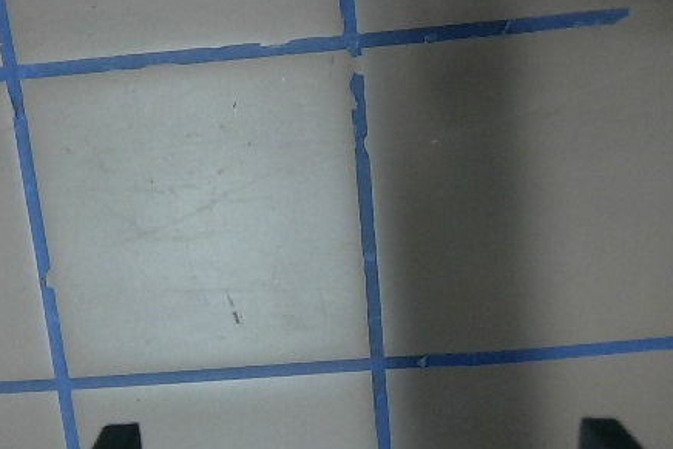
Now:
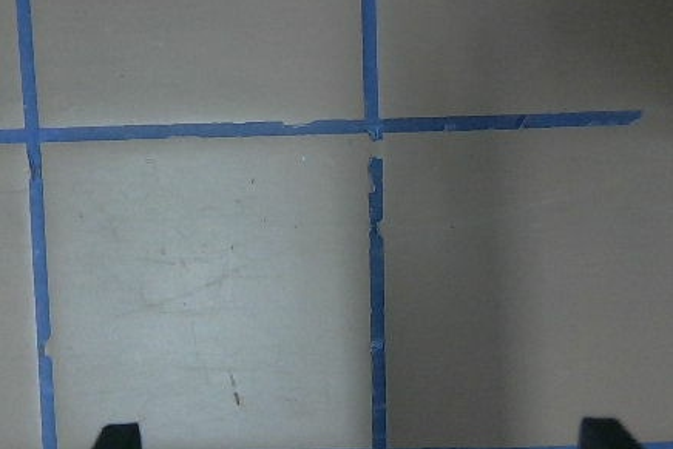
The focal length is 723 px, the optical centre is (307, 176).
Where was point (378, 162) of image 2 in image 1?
[359, 78]
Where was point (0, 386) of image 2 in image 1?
[9, 318]
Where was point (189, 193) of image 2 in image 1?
[172, 121]
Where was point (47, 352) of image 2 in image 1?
[48, 283]
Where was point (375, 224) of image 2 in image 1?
[360, 141]
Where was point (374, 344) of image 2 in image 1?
[366, 259]
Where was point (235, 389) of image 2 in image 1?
[233, 309]
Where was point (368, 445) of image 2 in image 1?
[366, 354]
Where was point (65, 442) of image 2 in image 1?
[75, 367]
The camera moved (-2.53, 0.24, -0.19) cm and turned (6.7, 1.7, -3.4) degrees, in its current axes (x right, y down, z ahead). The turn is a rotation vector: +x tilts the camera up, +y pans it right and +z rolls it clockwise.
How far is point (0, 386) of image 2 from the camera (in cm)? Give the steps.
Same point in image 1: (9, 318)
Lens distortion: small
Corrected for the turn = (9, 318) rotated by (-6.7, -1.7, 3.4) degrees = (-37, 391)
Shift in x = -37 - 0 = -37 px
Pixels from centre = -37 - 307 = -344 px
Depth = (focal length * move right - pixels from centre * move ahead) / shift = (723 * (-2.53) - (-344) * (-0.19)) / (-37) = (-1829.19 - 65.36) / (-37) = -1894.55 / (-37) = 51.2 cm
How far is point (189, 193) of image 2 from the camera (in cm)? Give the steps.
Same point in image 1: (172, 121)
Lens distortion: small
Corrected for the turn = (172, 121) rotated by (-6.7, -1.7, 3.4) degrees = (151, 197)
Shift in x = 151 - 189 = -38 px
Pixels from centre = 151 - 307 = -156 px
Depth = (focal length * move right - pixels from centre * move ahead) / shift = (723 * (-2.53) - (-156) * (-0.19)) / (-38) = (-1829.19 - 29.64) / (-38) = -1858.83 / (-38) = 48.9 cm
